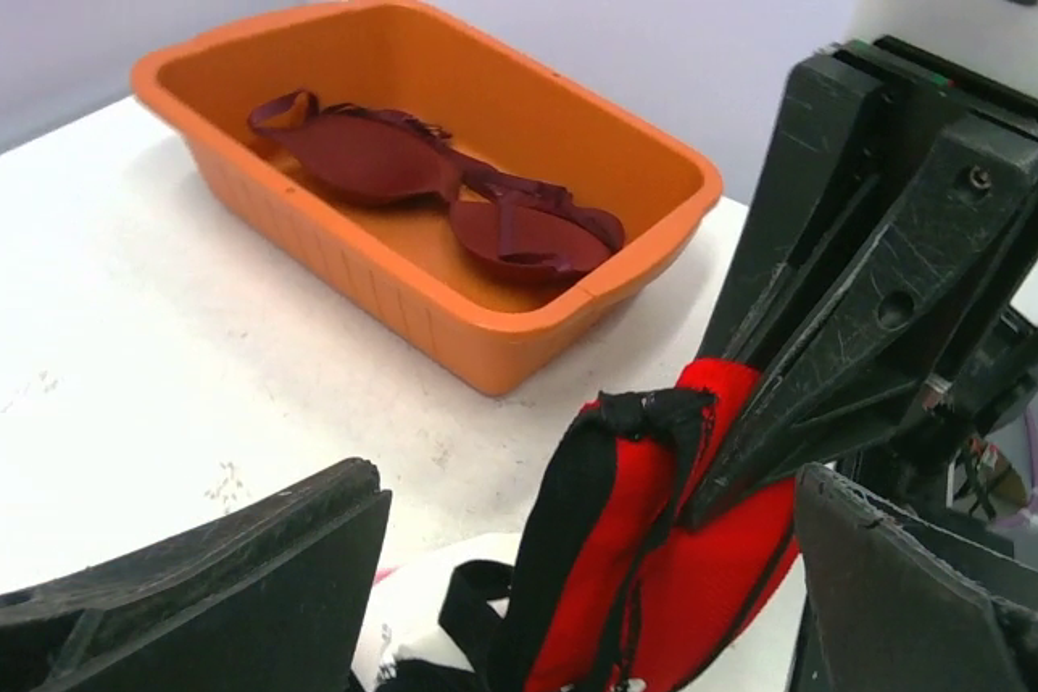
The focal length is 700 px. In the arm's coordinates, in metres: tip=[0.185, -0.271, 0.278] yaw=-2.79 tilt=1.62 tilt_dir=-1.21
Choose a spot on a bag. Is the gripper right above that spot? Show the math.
Bag: pixel (634, 592)
Going straight down, the gripper lands at: (555, 565)
Gap right in the image ~ 0.024 m
Gap up in the image ~ 0.002 m
Image right, in the arm's axes = (cos(yaw), sin(yaw)) = (cos(-2.79), sin(-2.79)) = (-0.939, -0.344)
Image up, in the arm's axes = (-sin(yaw), cos(yaw)) = (0.344, -0.939)
Move = gap right * image right + gap up * image up = 0.024 * (-0.939, -0.344) + 0.002 * (0.344, -0.939) = (-0.022, -0.010) m
Target = tip + move = (0.185, -0.271) + (-0.022, -0.010) = (0.163, -0.281) m
Length of the move = sqrt((-0.022)**2 + (-0.010)**2) = 0.024 m
Lined up (within 0.02 m)? 0.024 >= 0.02, so no
